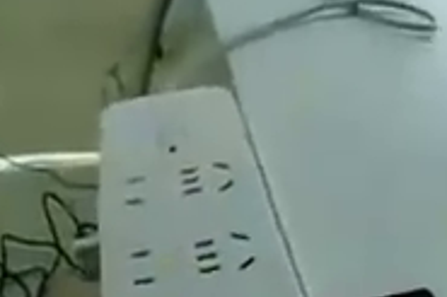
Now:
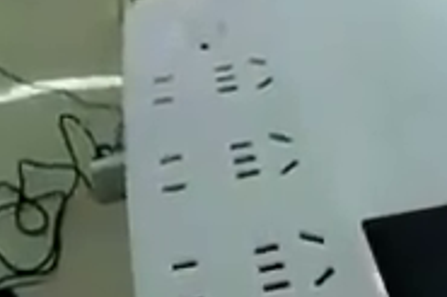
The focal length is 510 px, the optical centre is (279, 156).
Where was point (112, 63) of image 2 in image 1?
[93, 144]
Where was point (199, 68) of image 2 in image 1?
[167, 170]
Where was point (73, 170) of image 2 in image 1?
[55, 248]
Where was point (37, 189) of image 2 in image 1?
[19, 265]
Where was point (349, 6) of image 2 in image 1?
[310, 105]
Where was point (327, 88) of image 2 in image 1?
[286, 186]
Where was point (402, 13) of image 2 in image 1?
[361, 110]
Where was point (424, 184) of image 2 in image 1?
[373, 275]
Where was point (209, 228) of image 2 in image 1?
out of view
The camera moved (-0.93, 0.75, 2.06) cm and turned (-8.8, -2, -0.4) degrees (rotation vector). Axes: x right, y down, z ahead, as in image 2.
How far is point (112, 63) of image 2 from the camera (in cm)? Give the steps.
Match in image 1: (93, 144)
Lens distortion: too large to triangulate
Estimated depth: about 134.1 cm
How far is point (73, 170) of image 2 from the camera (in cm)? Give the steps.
Match in image 1: (55, 248)
Lens distortion: too large to triangulate
Estimated depth: about 109.2 cm
